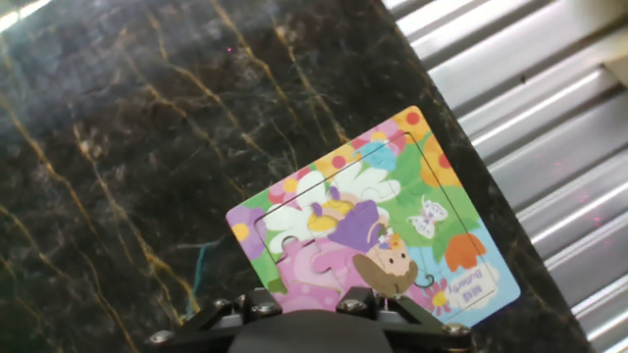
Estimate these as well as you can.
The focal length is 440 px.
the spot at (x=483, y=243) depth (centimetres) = 30.2
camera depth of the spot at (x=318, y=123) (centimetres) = 29.8
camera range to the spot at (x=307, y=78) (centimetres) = 29.8
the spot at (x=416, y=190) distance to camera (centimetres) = 29.8
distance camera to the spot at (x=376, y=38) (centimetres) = 30.2
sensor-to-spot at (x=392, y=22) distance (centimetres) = 30.3
